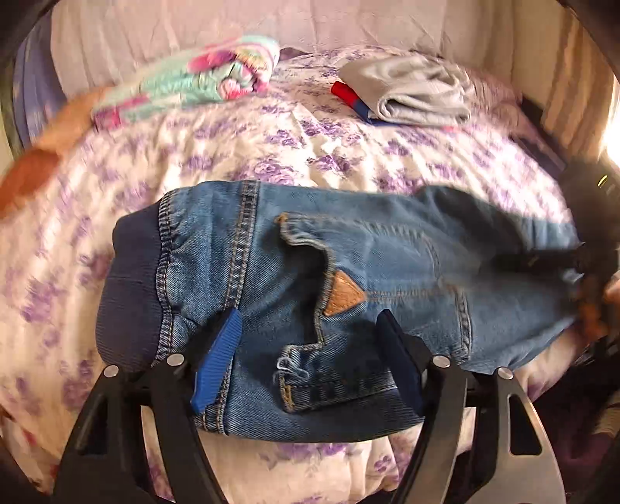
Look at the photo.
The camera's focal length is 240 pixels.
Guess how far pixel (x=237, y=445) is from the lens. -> 85 millimetres
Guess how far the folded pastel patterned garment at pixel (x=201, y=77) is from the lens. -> 342 millimetres
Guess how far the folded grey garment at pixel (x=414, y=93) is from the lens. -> 294 millimetres
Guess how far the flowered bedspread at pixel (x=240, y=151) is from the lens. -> 241 millimetres
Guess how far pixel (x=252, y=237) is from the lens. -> 116 millimetres
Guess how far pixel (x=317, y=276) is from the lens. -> 115 millimetres
